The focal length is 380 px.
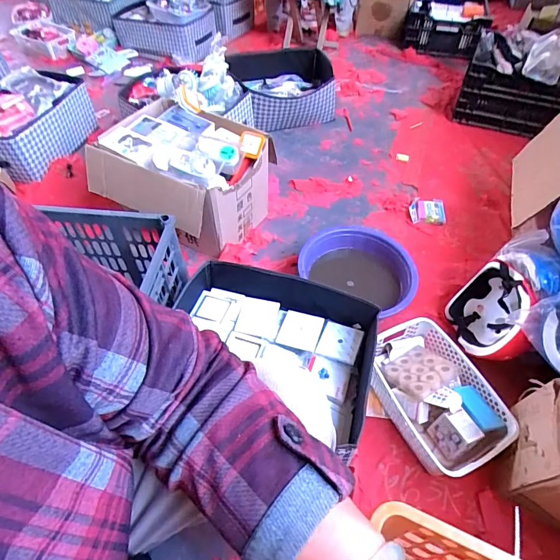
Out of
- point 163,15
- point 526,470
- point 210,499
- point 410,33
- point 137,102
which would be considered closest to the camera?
point 210,499

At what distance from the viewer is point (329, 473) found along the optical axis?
0.258 meters

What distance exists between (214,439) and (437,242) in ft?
3.528

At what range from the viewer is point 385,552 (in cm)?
23.6

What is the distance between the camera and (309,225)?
4.077ft

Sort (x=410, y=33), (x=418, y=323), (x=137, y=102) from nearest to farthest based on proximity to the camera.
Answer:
(x=418, y=323)
(x=137, y=102)
(x=410, y=33)

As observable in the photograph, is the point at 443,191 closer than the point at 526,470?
No

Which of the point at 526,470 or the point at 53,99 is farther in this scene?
the point at 53,99

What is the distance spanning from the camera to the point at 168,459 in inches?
11.29

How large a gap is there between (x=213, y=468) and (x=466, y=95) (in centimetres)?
167.0

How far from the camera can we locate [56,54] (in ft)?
7.434

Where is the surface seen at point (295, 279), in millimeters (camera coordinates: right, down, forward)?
(34, -1, 827)

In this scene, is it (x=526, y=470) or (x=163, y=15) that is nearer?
(x=526, y=470)

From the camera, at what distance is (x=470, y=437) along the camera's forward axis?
2.316 feet

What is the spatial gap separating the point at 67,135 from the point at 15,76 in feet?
1.120

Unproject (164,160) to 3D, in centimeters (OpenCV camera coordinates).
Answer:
(-28.6, -29.7, 95.0)

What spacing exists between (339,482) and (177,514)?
0.214m

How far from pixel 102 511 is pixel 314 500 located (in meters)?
0.139

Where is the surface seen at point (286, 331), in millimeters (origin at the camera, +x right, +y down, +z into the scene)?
(14, 120, 891)

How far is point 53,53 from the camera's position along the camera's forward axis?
2275 millimetres

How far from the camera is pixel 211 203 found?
3.105ft

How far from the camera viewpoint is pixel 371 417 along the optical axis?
82.6 cm

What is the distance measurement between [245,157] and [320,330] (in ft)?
1.699
